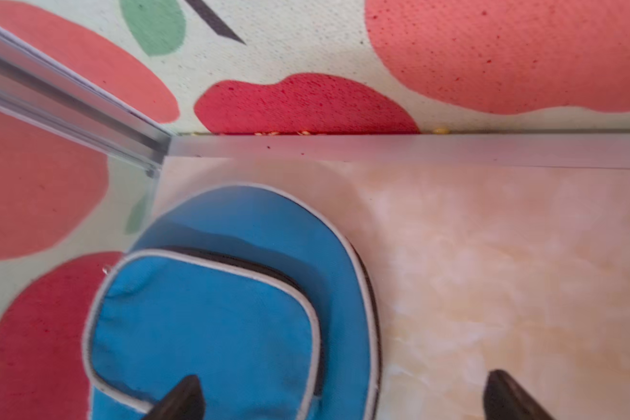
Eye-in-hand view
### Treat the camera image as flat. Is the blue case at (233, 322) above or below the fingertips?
Above.

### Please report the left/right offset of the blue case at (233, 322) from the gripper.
Left by 5.7 centimetres.

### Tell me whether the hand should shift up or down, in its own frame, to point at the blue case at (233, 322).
Down.

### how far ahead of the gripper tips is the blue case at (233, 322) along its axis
~6.7 centimetres.

